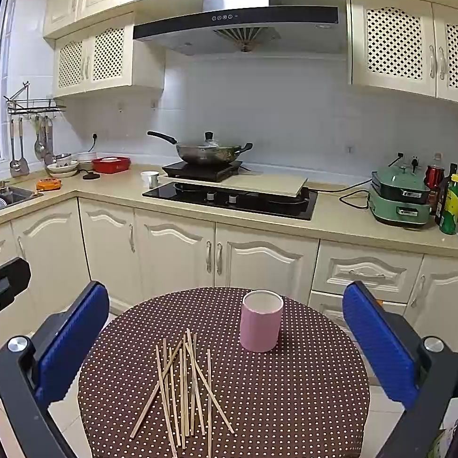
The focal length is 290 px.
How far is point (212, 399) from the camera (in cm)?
40.4
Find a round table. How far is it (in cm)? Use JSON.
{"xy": [297, 413], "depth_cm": 37.7}
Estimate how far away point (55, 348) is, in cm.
7.5
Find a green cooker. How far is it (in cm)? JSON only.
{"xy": [399, 197], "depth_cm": 90.0}
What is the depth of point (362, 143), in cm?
128.8
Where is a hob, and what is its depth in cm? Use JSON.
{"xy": [202, 171], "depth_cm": 124.6}
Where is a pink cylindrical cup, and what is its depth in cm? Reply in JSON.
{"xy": [261, 321], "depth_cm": 49.3}
